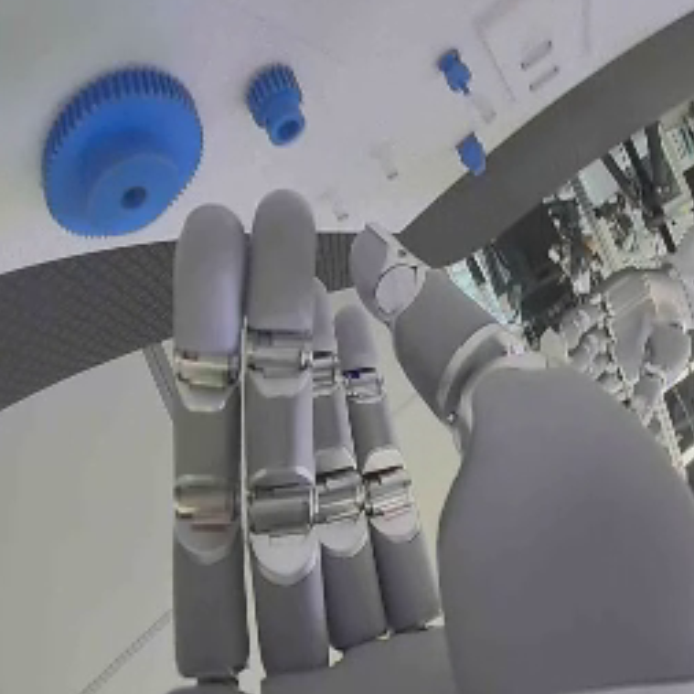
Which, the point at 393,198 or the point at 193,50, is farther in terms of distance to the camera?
the point at 393,198

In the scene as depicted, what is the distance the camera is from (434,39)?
170 mm

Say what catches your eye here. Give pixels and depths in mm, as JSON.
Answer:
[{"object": "smaller gear", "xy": [275, 100], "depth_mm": 142}]

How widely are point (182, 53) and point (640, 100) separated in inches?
21.47

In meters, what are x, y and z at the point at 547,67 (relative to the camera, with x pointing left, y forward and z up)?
(-0.133, 0.220, 0.172)

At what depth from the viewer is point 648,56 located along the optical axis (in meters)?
0.258

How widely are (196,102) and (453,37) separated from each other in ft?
0.431

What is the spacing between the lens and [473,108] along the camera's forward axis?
249 millimetres

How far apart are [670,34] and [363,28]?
33.7 cm

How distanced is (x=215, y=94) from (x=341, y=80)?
63 mm

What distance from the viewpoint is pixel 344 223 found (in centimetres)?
32.3

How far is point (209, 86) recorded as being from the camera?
0.442 feet

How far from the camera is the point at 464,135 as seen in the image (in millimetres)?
283

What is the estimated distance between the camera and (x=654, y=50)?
250 mm

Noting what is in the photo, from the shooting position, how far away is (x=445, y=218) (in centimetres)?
46.9

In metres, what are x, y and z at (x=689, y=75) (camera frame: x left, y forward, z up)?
(-0.445, 0.324, 0.340)

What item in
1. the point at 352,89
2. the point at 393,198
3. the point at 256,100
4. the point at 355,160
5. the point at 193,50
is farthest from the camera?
the point at 393,198
